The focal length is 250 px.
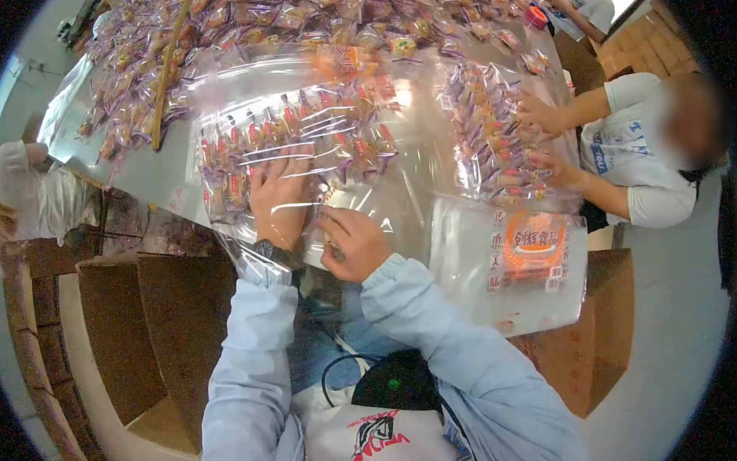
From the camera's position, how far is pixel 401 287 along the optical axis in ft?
1.201

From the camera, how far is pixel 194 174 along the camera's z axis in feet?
1.327

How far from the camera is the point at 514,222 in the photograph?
0.423 meters

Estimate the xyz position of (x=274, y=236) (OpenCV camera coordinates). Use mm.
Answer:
(-128, 8, 325)

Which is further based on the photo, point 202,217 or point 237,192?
point 202,217

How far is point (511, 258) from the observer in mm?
428

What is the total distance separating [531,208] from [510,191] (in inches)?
2.84

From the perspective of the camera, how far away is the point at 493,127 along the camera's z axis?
42.5 cm

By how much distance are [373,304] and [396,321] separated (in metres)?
0.046

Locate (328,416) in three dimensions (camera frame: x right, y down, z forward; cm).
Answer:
(-6.0, 30.1, 32.3)

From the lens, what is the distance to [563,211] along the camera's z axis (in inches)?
16.88

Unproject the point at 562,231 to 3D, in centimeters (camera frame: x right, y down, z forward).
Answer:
(43.2, 0.2, 43.7)

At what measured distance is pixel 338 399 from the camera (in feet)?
1.196

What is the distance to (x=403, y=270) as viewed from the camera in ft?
1.247

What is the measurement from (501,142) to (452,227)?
203 millimetres

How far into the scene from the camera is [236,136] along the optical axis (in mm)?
359

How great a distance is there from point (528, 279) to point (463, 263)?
16.6 centimetres

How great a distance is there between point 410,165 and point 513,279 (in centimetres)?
29.9

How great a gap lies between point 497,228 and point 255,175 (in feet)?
1.390
